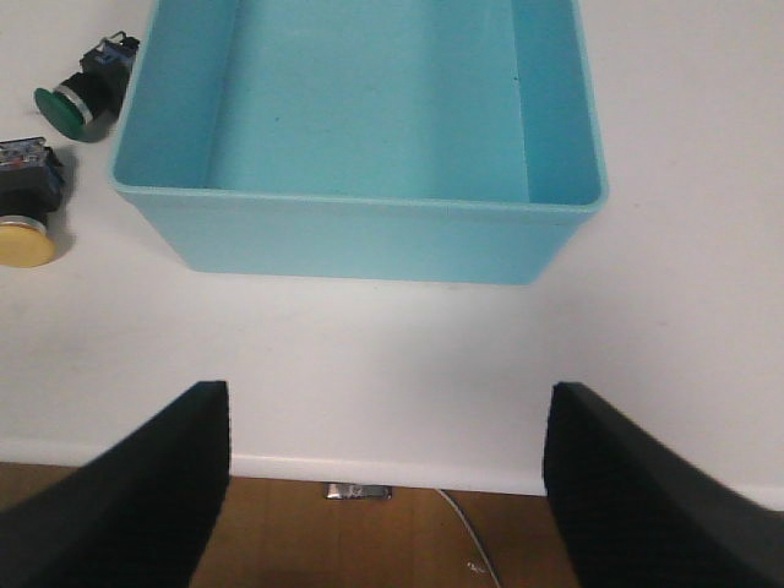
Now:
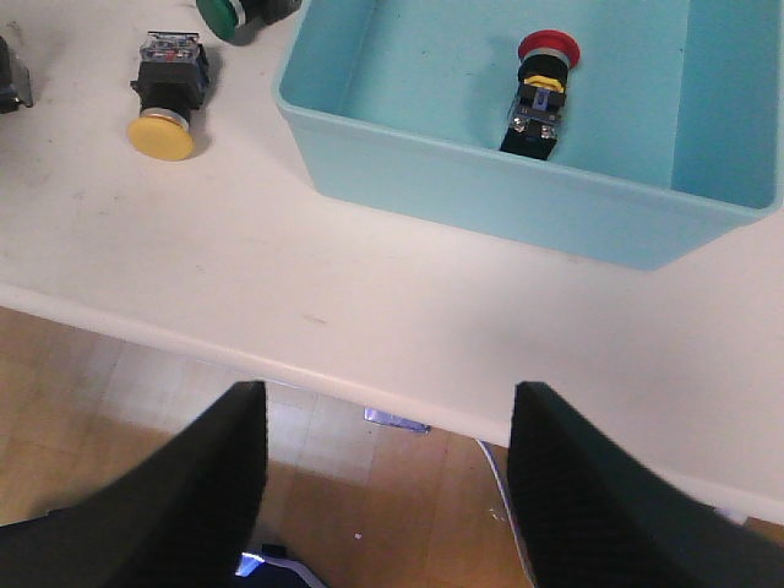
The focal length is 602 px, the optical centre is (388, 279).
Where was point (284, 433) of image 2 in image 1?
[242, 533]
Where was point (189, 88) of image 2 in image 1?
[41, 191]
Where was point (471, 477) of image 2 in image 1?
[442, 533]
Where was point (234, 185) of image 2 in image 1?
[103, 279]
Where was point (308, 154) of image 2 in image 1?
[165, 233]
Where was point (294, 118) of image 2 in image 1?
[138, 198]
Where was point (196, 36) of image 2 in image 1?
[42, 139]
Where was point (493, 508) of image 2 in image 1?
[470, 562]
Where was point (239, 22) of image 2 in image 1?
[85, 120]
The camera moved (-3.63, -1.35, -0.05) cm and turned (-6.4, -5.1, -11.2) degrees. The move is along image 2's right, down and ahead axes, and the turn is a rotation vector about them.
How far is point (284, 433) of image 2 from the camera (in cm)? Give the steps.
In image 1: (242, 533)
Lens distortion: small
Without the rotation = (242, 533) rotated by (6.4, 5.1, 11.2) degrees = (264, 427)
Parallax in x = 264 - 284 = -20 px
Pixels from centre = 264 - 388 = -124 px
Depth = (focal length · move right - pixels from centre · move ahead) / parallax = (602 · (-3.63) - (-124) · (-0.05)) / (-20) = (-2185.26 - 6.2) / (-20) = -2191.46 / (-20) = 109.6 cm
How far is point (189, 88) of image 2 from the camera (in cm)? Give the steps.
In image 1: (41, 191)
Lens distortion: small
Without the rotation = (41, 191) rotated by (6.4, 5.1, 11.2) degrees = (130, 67)
Parallax in x = 130 - 189 = -59 px
Pixels from centre = 130 - 388 = -258 px
Depth = (focal length · move right - pixels from centre · move ahead) / parallax = (602 · (-3.63) - (-258) · (-0.05)) / (-59) = (-2185.26 - 12.9) / (-59) = -2198.16 / (-59) = 37.3 cm
